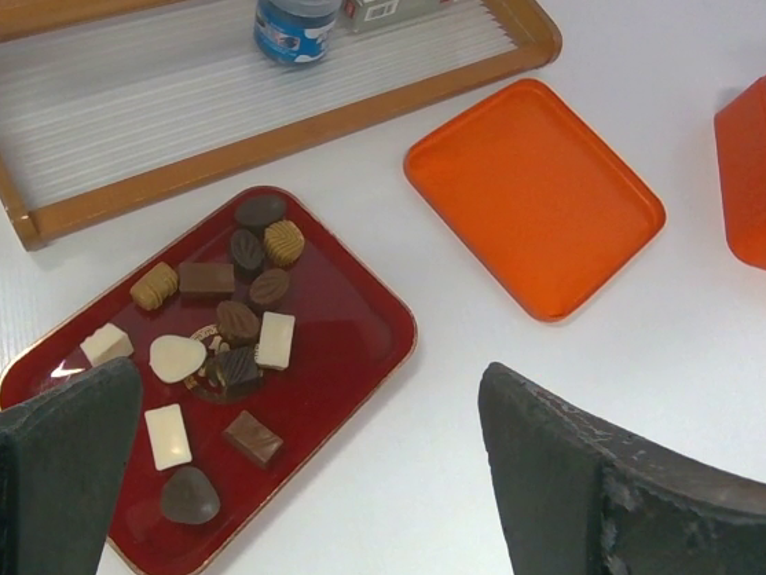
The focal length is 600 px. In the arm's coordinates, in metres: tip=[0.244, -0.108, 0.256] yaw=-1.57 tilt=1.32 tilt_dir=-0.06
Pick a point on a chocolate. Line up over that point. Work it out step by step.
Chocolate: pixel (253, 440)
Going straight down, the gripper lands at: (232, 486)
Offset right in the picture ≈ 0.010 m
Offset up in the picture ≈ 0.027 m
Picture right, in the arm's axes = (cos(yaw), sin(yaw)) = (cos(-1.57), sin(-1.57)) = (0.001, -1.000)
Picture up, in the arm's axes = (-sin(yaw), cos(yaw)) = (1.000, 0.001)
Move = offset right × picture right + offset up × picture up = 0.010 × (0.001, -1.000) + 0.027 × (1.000, 0.001) = (0.027, -0.010) m
New position = tip + move = (0.244, -0.108) + (0.027, -0.010) = (0.271, -0.118) m
Length of the move = √(0.027² + (-0.010)²) = 0.029 m
Lined up to begin with (within 0.02 m)? 0.029 ≥ 0.02, so no
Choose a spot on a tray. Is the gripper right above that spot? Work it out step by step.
Tray: pixel (355, 339)
Going straight down, the gripper lands at: (232, 486)
Offset right in the picture ≈ 0.078 m
Offset up in the picture ≈ 0.104 m
Picture right, in the arm's axes = (cos(yaw), sin(yaw)) = (cos(-1.57), sin(-1.57)) = (0.001, -1.000)
Picture up, in the arm's axes = (-sin(yaw), cos(yaw)) = (1.000, 0.001)
Move = offset right × picture right + offset up × picture up = 0.078 × (0.001, -1.000) + 0.104 × (1.000, 0.001) = (0.104, -0.078) m
New position = tip + move = (0.244, -0.108) + (0.104, -0.078) = (0.348, -0.186) m
Length of the move = √(0.104² + (-0.078)²) = 0.130 m
Lined up (within 0.02 m)? 0.130 ≥ 0.02, so no
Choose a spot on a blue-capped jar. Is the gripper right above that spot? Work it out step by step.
Blue-capped jar: pixel (310, 21)
Going straight down, the gripper lands at: (232, 486)
Offset right in the picture ≈ 0.027 m
Offset up in the picture ≈ 0.333 m
Picture right, in the arm's axes = (cos(yaw), sin(yaw)) = (cos(-1.57), sin(-1.57)) = (0.001, -1.000)
Picture up, in the arm's axes = (-sin(yaw), cos(yaw)) = (1.000, 0.001)
Move = offset right × picture right + offset up × picture up = 0.027 × (0.001, -1.000) + 0.333 × (1.000, 0.001) = (0.333, -0.027) m
New position = tip + move = (0.244, -0.108) + (0.333, -0.027) = (0.577, -0.135) m
Length of the move = √(0.333² + (-0.027)²) = 0.334 m
Lined up (within 0.02 m)? 0.334 ≥ 0.02, so no
